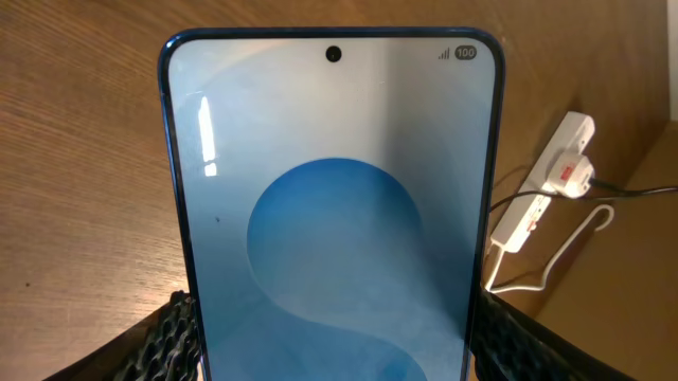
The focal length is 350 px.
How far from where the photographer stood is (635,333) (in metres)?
0.660

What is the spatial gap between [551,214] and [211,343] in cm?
61.7

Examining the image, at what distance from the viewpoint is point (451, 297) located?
3.61 inches

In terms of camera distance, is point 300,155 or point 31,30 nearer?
point 300,155

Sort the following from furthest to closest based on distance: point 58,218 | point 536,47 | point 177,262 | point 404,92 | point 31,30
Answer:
point 536,47 > point 177,262 > point 58,218 > point 31,30 > point 404,92

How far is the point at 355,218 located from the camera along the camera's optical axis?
0.283ft

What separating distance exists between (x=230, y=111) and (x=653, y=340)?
885 mm

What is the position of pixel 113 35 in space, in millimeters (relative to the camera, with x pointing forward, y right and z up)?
(167, -111, 76)

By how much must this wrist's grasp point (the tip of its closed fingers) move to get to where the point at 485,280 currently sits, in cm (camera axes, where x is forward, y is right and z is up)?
(43.1, 22.5, -10.4)

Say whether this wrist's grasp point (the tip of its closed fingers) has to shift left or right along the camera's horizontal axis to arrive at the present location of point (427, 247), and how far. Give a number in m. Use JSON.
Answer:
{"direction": "right", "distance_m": 0.024}

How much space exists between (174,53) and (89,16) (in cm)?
12.8

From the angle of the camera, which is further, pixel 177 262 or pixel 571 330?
pixel 571 330

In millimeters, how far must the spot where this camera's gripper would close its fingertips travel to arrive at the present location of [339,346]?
9

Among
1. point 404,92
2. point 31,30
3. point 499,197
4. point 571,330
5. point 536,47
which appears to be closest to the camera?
point 404,92

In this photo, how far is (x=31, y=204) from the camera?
17.6 cm

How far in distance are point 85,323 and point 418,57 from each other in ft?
0.833

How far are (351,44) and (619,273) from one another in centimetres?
87.9

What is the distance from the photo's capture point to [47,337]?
8.15 inches

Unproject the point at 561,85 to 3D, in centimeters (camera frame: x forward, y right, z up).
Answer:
(41.9, 27.4, 13.1)

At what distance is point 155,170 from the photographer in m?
0.203

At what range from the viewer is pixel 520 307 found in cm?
68.2

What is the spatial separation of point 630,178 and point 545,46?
56.9cm

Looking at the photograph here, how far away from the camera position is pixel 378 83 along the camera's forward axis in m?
0.078

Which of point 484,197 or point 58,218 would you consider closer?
point 484,197

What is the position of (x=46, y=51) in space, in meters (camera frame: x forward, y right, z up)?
(0.156, -0.134, 0.064)

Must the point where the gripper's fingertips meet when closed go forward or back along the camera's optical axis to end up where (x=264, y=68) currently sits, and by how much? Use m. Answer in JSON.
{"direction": "back", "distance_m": 0.019}

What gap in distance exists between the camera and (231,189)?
0.269 feet
